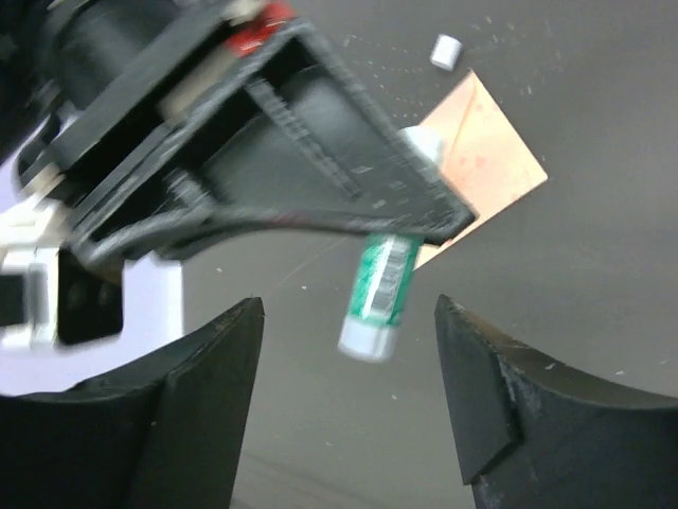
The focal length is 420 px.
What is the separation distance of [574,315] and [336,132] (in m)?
0.233

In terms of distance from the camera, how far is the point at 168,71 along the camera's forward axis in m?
0.118

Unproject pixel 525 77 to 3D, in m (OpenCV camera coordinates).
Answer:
(0.137, -0.134, 0.310)

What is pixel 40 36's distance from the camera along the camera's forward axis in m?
0.137

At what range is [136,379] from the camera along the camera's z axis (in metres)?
0.078

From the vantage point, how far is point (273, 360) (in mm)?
510

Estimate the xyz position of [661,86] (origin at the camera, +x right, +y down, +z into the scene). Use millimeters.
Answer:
(195, -104, 252)

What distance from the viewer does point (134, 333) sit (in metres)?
0.650

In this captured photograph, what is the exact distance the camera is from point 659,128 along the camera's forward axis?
25.2cm

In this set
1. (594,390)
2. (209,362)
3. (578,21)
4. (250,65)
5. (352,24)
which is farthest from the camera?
(352,24)

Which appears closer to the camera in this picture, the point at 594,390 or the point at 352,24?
the point at 594,390

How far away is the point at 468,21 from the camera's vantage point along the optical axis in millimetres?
345

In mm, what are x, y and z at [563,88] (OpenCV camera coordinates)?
(155, -118, 291)

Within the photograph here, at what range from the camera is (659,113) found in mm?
252

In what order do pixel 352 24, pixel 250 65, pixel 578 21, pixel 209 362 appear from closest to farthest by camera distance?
pixel 209 362
pixel 250 65
pixel 578 21
pixel 352 24

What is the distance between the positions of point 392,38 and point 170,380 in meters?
0.407

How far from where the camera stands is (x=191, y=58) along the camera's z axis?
0.393 feet

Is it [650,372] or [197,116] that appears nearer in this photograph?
[197,116]

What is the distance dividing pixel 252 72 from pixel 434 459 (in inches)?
13.34

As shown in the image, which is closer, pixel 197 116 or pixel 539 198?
pixel 197 116

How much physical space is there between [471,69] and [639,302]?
0.217 metres

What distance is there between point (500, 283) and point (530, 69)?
0.163 m

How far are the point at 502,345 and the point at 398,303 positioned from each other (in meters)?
0.045
